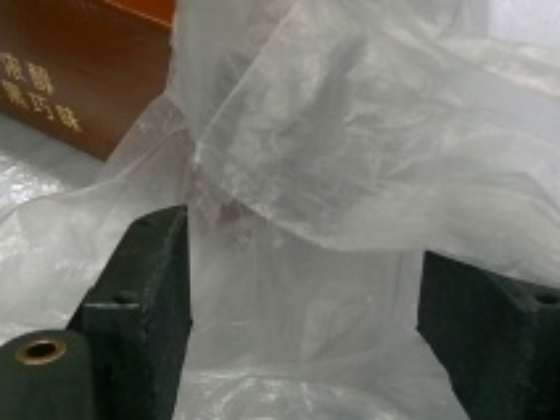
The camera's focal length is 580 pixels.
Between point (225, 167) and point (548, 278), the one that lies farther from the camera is point (225, 167).
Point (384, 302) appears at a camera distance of 99 mm.
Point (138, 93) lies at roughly 119 mm from the camera.
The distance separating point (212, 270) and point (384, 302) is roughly 32 mm.
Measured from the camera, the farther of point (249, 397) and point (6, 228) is point (6, 228).
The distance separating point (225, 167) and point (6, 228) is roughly 64 mm.
